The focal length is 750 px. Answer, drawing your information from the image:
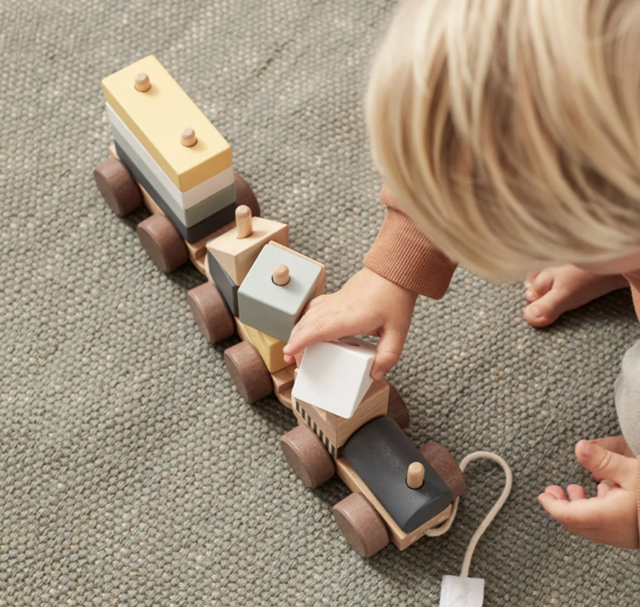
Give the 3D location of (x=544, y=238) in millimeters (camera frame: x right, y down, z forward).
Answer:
(124, -36, 412)

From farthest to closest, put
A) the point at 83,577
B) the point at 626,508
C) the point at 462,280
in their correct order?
the point at 462,280
the point at 83,577
the point at 626,508

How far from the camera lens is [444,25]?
381 mm

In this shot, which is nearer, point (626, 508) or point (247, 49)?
point (626, 508)

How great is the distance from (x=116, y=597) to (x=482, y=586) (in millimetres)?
354

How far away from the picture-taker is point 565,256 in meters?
0.42

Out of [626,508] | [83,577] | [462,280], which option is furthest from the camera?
[462,280]

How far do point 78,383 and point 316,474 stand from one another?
0.28 metres

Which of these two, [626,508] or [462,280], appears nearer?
[626,508]

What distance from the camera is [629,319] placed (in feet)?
2.82

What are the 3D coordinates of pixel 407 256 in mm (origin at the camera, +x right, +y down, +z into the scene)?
(79, -42, 678)

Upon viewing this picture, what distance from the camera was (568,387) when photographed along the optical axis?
0.83 metres

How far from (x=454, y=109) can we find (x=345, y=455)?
0.43 meters

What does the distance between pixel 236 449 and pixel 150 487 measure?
10cm

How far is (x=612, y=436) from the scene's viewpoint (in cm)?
79

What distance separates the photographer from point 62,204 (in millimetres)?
907

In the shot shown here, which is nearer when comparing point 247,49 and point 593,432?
point 593,432

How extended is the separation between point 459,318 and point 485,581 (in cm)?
28

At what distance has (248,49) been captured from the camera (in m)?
1.00

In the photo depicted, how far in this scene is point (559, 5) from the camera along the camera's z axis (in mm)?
355

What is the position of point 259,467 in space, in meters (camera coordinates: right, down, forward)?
(-0.06, 0.17, 0.78)

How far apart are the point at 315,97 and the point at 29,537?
62 centimetres

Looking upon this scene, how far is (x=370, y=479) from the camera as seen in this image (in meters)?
0.70
